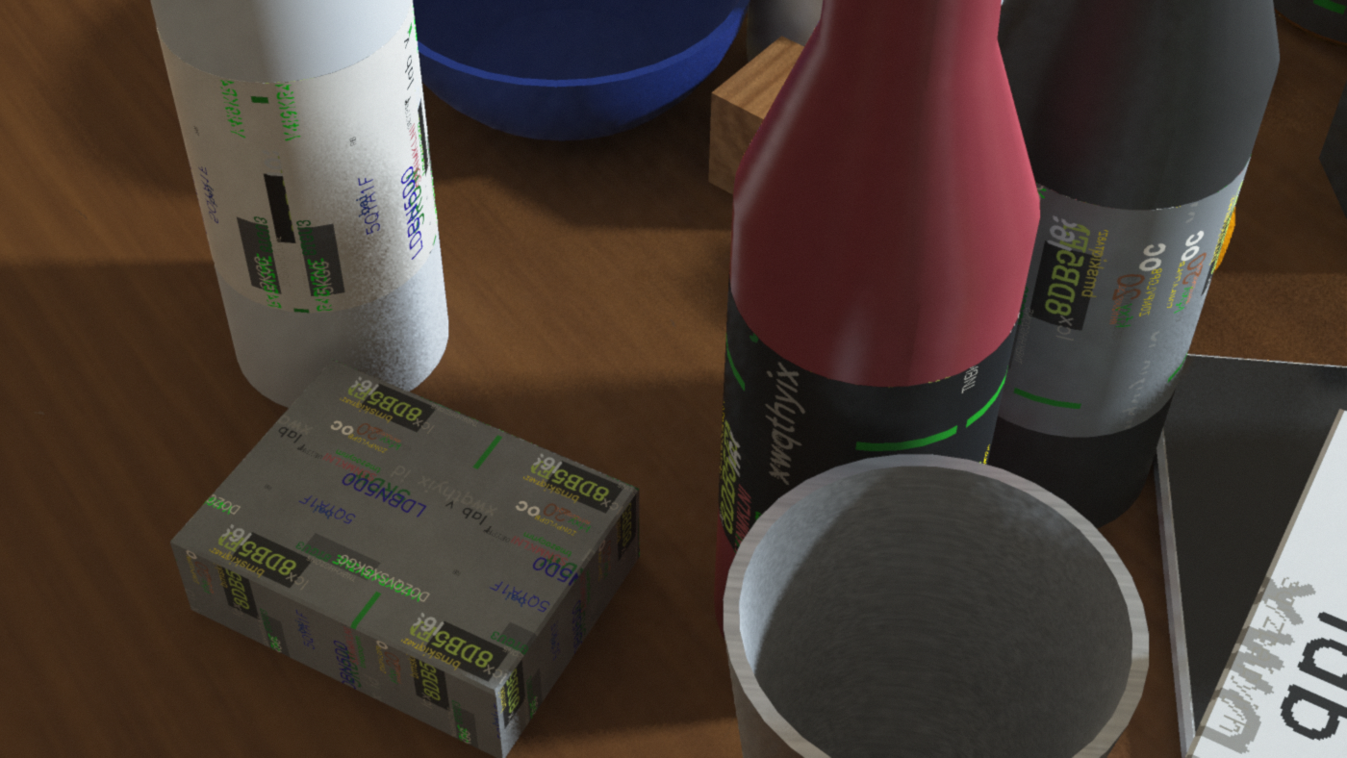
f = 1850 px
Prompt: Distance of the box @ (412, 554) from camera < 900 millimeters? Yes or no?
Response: Yes

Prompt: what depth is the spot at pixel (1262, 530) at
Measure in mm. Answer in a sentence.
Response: I'd say 472 millimeters.

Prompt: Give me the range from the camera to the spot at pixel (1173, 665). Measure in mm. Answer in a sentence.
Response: I'd estimate 452 millimeters.

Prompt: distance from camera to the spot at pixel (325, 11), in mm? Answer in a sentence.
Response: It's about 410 millimeters away.

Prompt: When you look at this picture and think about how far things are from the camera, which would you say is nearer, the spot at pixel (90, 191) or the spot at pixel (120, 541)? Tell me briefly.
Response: Going with the spot at pixel (120, 541).

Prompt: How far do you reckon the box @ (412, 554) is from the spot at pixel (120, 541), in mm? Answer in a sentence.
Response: It comes to 89 millimeters.

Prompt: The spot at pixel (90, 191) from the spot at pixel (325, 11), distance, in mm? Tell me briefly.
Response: About 185 millimeters apart.

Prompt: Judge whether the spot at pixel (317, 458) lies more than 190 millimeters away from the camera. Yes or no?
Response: Yes

